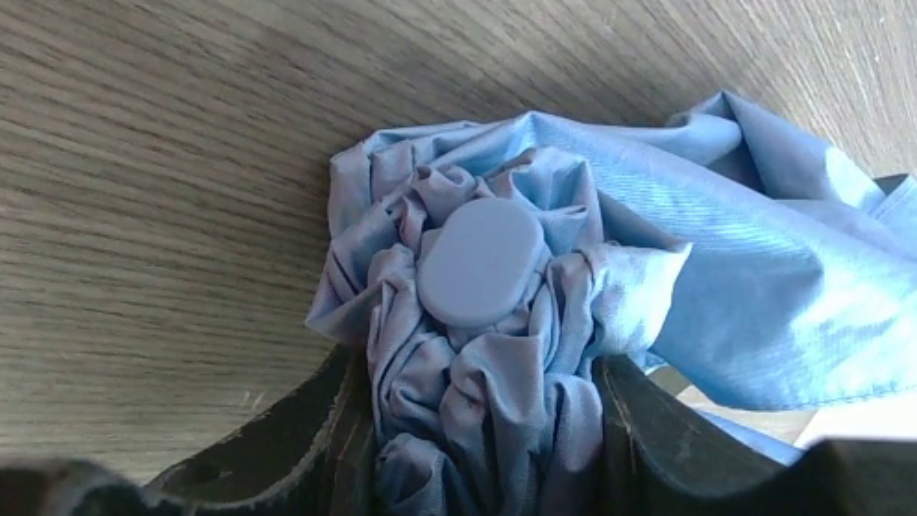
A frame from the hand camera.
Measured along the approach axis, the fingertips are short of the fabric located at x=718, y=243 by 1cm.
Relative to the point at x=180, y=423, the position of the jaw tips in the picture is higher.
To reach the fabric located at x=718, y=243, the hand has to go right.
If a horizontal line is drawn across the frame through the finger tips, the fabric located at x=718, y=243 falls above it.
